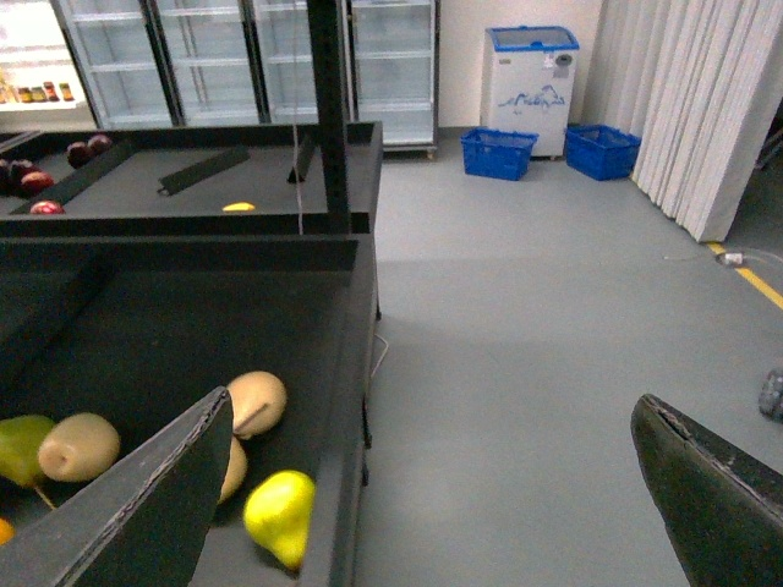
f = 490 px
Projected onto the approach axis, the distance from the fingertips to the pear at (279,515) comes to twenty-one centimetres.
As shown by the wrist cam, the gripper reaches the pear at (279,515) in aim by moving down.
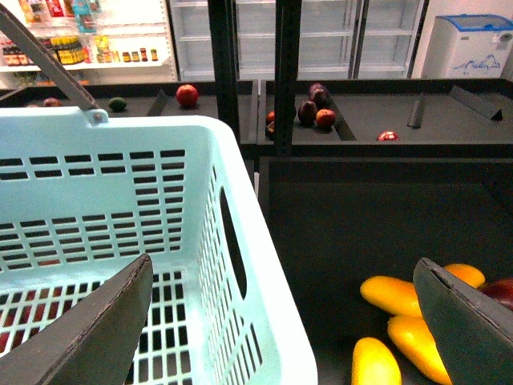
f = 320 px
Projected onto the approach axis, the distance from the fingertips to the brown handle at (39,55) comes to twenty centimetres.
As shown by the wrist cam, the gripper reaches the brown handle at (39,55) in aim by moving up.
